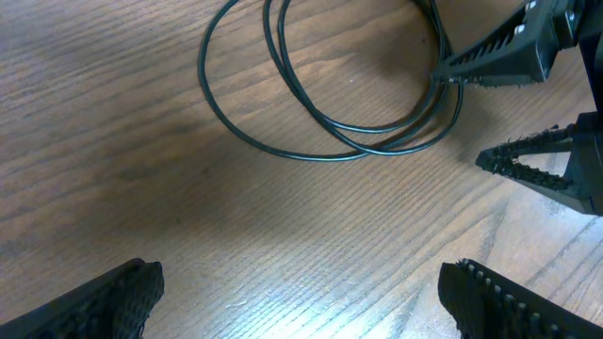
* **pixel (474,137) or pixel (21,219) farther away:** pixel (474,137)
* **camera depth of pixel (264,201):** 218 mm
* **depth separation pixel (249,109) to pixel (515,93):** 68 mm
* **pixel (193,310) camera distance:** 191 mm
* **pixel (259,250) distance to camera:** 209 mm
